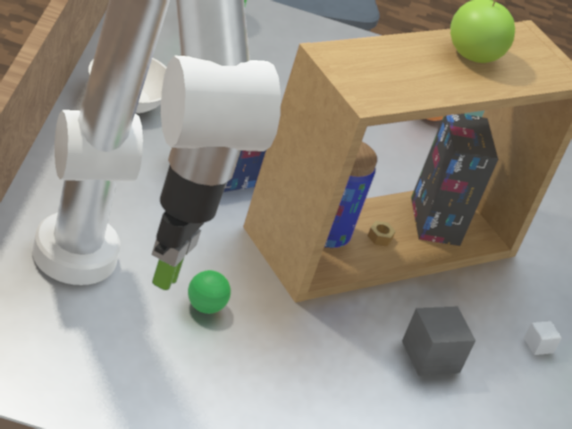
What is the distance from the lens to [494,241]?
207.0cm

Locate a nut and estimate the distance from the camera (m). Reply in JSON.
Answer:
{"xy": [381, 233], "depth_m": 1.991}

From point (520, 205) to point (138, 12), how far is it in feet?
2.40

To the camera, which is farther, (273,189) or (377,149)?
(377,149)

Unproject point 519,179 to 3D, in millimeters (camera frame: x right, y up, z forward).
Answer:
(331, 50, 2025)

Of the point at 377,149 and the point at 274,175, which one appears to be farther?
the point at 377,149

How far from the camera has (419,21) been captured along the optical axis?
13.028 feet

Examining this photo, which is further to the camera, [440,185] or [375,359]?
[440,185]

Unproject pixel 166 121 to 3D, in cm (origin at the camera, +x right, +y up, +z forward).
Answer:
(-11.1, 8.7, 132.4)

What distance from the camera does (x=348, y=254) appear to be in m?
1.97

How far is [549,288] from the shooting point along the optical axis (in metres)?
2.05

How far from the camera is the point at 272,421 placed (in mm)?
1718

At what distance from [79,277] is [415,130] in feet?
2.27

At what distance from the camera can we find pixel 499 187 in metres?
2.07

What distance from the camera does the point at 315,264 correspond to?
1.85 m

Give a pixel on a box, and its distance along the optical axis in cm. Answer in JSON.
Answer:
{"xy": [453, 179], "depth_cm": 195.9}

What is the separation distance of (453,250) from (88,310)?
1.800ft

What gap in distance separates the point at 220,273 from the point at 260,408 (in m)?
0.19

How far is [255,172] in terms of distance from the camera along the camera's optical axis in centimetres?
203.0
